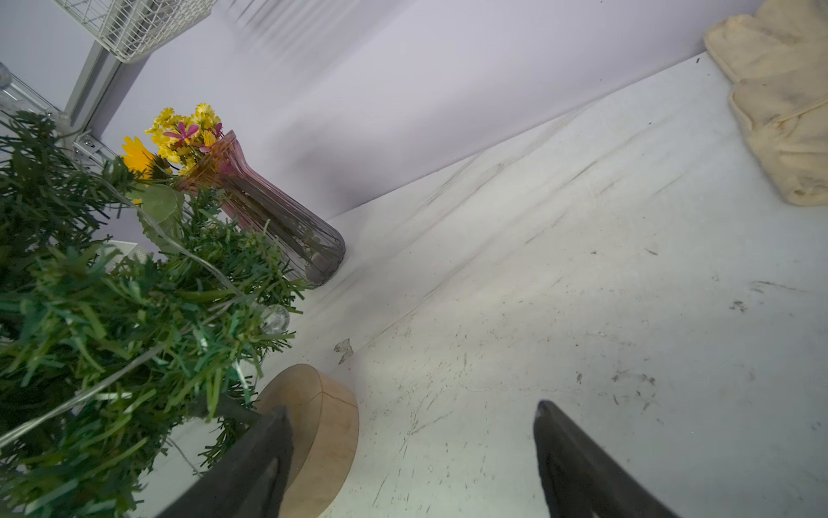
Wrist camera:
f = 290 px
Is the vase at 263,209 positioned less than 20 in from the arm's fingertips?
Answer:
yep
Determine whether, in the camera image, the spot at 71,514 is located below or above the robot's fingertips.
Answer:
below
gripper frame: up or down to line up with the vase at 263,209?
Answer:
down
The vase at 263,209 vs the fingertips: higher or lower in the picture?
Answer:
higher
